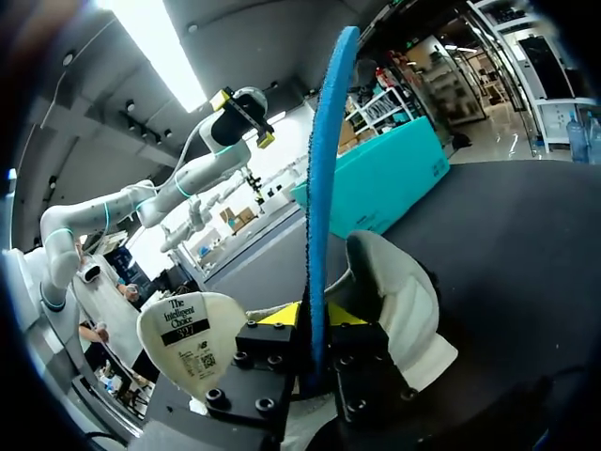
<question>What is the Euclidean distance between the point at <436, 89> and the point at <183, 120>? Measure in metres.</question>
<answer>Roughly 5.956 metres in a straight line.</answer>
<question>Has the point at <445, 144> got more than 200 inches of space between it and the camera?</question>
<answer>no</answer>
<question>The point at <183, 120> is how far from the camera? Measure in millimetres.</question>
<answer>Around 2939 millimetres.</answer>
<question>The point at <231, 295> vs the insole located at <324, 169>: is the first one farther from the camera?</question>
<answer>yes</answer>
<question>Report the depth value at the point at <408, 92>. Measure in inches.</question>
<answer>Close to 83.5 inches.</answer>
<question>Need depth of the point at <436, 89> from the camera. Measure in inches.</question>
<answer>130.3 inches, roughly.</answer>
